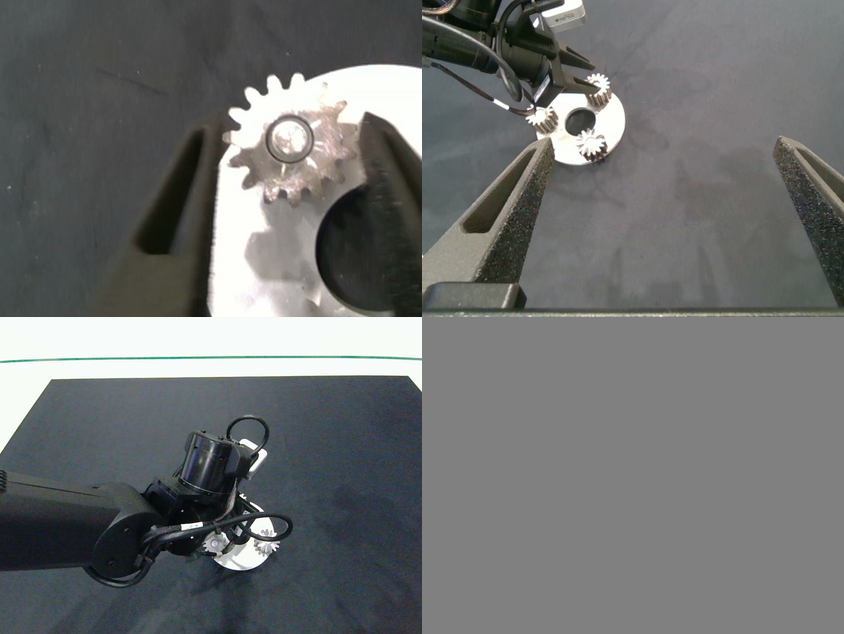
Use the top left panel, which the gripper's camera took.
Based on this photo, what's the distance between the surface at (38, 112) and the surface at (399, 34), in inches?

They're about 5.8 inches apart.

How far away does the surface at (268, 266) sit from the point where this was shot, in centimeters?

The surface at (268, 266) sits about 16.5 centimeters away.

